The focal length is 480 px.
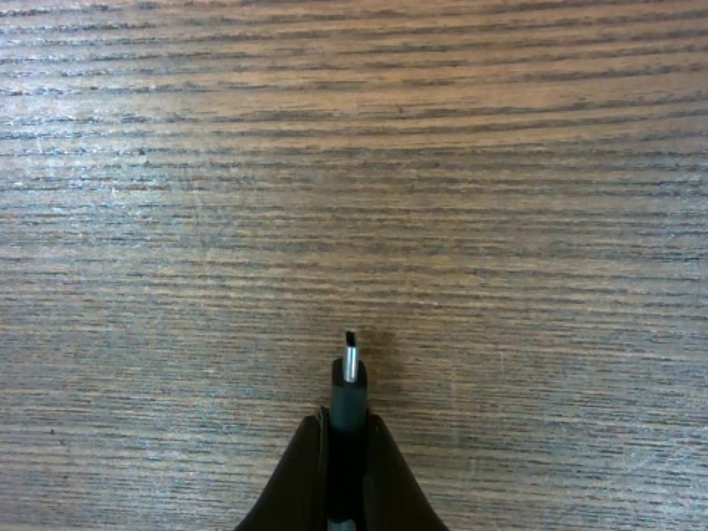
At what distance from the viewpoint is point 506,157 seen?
85 millimetres

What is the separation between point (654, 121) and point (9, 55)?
0.383 ft

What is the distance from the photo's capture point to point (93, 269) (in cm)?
9.4

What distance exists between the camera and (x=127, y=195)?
9.1cm

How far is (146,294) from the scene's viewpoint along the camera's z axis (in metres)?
0.094

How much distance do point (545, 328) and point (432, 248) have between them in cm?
2.6

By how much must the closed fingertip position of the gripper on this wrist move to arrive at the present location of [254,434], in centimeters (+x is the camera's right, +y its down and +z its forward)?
(-1.9, 0.0, 0.4)

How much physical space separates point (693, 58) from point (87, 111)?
10.7 cm

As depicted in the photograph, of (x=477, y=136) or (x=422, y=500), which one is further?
(x=477, y=136)

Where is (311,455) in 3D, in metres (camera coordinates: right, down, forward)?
(-0.007, 0.030, 0.074)

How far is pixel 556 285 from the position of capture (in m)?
0.089

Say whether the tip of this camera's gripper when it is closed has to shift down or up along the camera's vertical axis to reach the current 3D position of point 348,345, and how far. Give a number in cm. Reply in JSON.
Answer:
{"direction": "up", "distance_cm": 2.0}

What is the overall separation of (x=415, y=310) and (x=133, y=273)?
5.6 centimetres

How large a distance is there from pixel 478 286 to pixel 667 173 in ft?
0.124

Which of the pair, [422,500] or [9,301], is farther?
[9,301]

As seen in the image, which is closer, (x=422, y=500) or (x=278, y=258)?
(x=422, y=500)

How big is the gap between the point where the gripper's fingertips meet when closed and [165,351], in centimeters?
4.0

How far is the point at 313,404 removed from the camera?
9.7cm

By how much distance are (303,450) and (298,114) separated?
0.057 meters

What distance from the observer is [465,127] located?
0.084m

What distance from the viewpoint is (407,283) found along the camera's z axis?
91 millimetres

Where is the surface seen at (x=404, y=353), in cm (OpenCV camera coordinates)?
(1.0, 1.7, 9.3)

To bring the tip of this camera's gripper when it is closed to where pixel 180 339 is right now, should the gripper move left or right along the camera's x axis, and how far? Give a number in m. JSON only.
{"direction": "left", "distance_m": 0.033}

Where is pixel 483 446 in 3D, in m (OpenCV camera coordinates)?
(0.026, 0.036, 0.096)

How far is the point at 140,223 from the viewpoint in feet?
0.301
